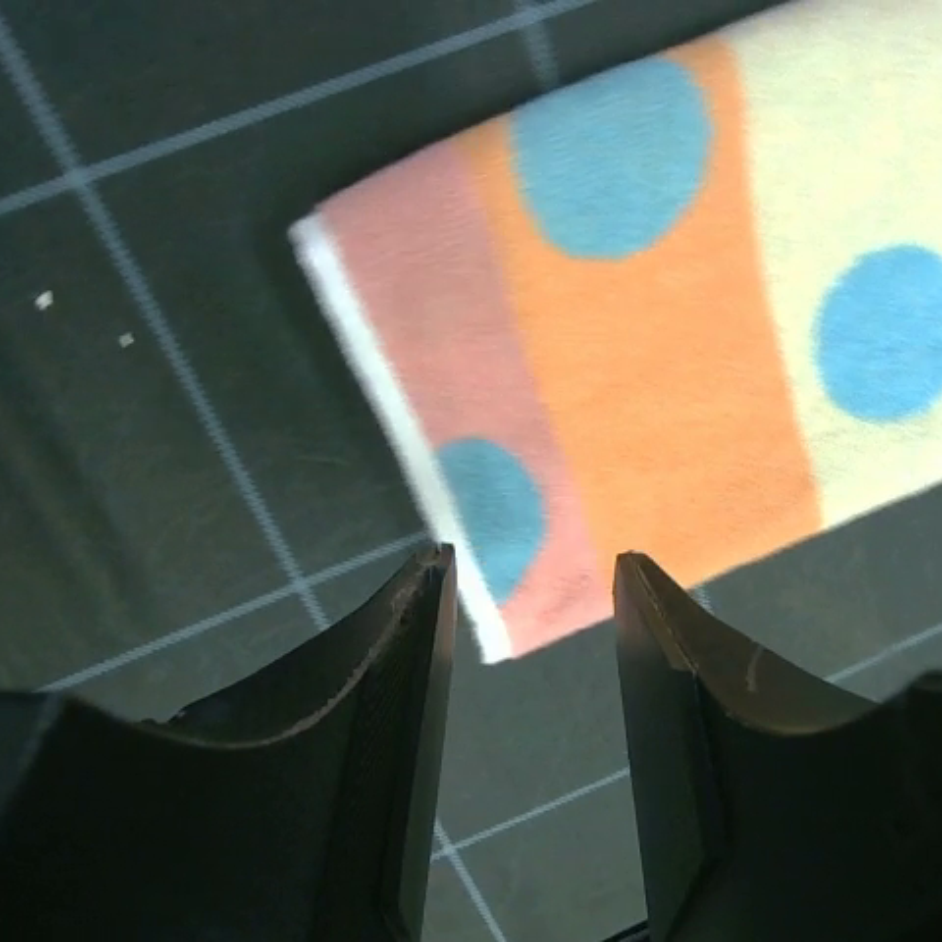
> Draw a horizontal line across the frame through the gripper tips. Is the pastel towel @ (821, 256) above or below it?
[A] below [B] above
B
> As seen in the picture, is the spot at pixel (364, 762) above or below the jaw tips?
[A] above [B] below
B
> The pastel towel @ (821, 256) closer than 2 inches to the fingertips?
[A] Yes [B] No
B
